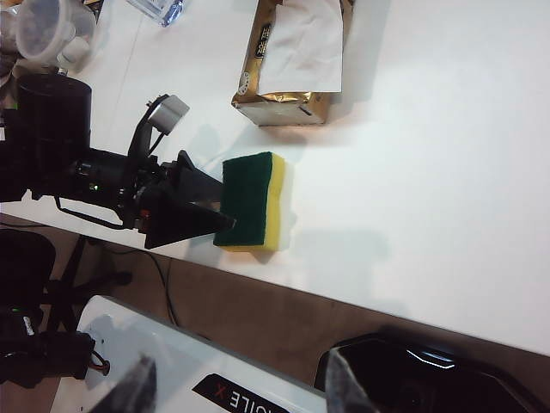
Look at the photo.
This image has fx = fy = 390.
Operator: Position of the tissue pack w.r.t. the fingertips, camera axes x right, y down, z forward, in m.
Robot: 0.011, -0.139, 0.312
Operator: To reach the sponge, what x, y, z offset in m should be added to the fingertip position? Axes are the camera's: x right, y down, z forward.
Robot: -0.020, -0.066, 0.330
